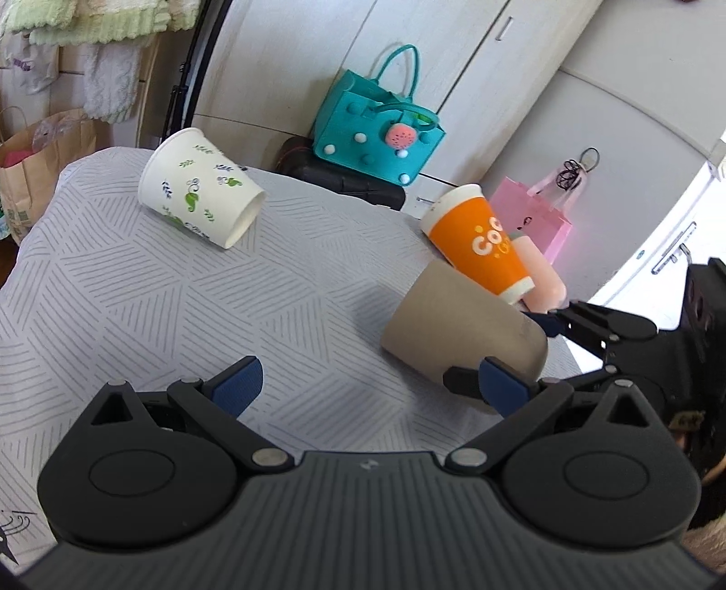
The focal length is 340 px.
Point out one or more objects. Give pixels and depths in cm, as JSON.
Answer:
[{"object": "tan cup", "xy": [458, 331], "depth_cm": 20.1}, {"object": "teal bag", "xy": [377, 127], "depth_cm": 74.0}, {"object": "pink cup", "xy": [540, 272], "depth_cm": 39.8}, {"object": "orange cup", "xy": [481, 245], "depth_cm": 34.2}, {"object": "grey patterned cloth", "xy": [182, 295], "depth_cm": 19.5}, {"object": "white leaf-print cup", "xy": [200, 200], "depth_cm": 20.2}]

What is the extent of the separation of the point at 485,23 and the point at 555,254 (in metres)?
0.73

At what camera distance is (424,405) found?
0.23 meters

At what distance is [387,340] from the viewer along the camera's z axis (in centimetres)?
22.2

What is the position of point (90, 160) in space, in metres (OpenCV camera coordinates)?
(-0.253, -0.110, 0.216)

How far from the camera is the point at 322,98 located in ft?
2.71

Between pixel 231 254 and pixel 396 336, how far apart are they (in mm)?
135

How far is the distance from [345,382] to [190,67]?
1.06 metres

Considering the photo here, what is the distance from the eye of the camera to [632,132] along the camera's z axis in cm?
69.4

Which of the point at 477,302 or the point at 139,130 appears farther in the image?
the point at 139,130

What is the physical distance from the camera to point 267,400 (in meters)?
0.18

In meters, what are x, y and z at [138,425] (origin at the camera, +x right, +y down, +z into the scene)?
(-0.053, 0.034, 0.060)

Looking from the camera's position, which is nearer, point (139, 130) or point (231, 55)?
point (231, 55)

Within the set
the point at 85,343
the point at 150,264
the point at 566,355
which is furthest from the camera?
the point at 566,355

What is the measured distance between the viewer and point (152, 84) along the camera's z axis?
736 mm

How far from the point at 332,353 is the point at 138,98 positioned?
0.99 metres

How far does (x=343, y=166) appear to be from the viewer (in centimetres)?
82.6

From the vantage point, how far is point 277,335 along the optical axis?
0.21 m
